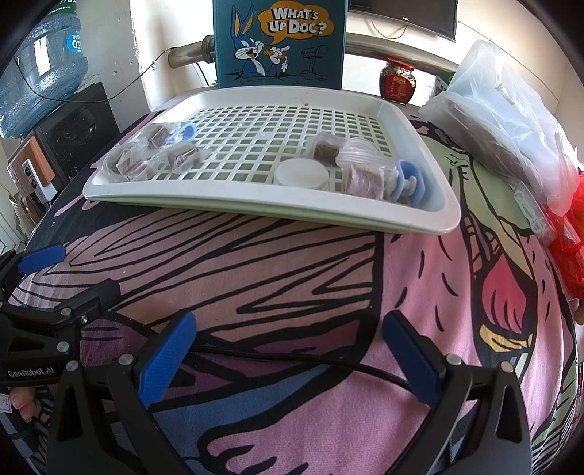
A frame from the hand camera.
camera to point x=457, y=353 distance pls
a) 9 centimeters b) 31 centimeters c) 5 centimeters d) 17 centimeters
a
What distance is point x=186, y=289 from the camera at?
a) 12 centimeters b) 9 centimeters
a
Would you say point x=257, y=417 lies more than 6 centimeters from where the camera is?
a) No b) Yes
b
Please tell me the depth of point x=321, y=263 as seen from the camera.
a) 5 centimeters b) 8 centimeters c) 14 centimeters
c
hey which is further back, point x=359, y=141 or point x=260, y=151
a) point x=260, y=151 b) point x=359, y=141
a
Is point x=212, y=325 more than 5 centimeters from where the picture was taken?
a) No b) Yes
b
